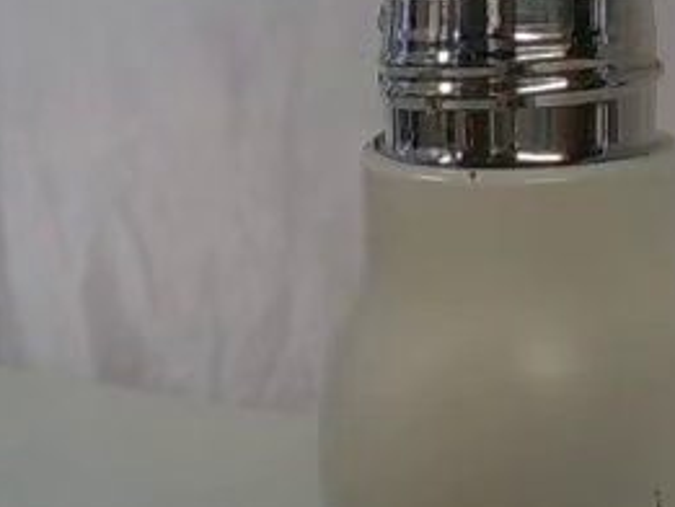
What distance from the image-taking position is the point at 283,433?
0.56 metres

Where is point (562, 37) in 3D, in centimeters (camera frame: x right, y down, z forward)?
(3.1, -3.0, 14.1)

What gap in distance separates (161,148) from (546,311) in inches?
21.37

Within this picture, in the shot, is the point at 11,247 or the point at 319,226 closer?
the point at 319,226

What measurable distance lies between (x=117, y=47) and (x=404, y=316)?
21.57 inches

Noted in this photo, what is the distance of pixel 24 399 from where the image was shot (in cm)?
65.2

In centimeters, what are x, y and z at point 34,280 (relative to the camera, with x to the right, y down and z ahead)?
(-20.7, 2.0, 74.8)

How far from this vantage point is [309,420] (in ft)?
1.88

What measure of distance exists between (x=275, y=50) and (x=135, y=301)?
20.7cm

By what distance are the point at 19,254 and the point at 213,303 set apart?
0.17 m

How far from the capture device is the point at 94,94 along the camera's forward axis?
2.221ft

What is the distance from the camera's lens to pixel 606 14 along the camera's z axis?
0.467ft

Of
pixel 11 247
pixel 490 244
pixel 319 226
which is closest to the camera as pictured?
pixel 490 244

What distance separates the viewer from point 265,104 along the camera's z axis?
0.61 meters

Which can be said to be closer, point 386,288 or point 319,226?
point 386,288

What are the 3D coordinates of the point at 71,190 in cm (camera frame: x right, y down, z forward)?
(-17.2, -4.1, 70.8)

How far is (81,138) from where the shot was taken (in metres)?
0.69

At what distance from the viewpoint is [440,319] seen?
0.14m

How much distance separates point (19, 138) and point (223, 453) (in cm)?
29.6

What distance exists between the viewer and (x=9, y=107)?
28.30 inches

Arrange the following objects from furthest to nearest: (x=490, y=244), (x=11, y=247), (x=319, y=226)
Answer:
1. (x=11, y=247)
2. (x=319, y=226)
3. (x=490, y=244)
